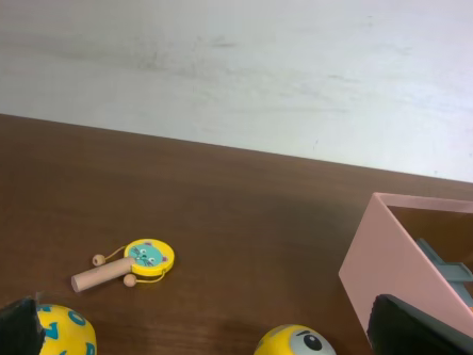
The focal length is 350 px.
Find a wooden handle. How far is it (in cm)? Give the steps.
Pixel: (95, 276)
Endpoints: (73, 285), (135, 261)
Apparent span = sqrt((135 - 73)^2 + (285 - 261)^2) = 66 px
Physical span: about 5.8 cm
Depth = focal length * physical span / apparent span = 350 * 5.8 / 66 = 30.8 cm
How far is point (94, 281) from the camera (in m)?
0.30
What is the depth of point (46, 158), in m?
0.51
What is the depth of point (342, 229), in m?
0.45
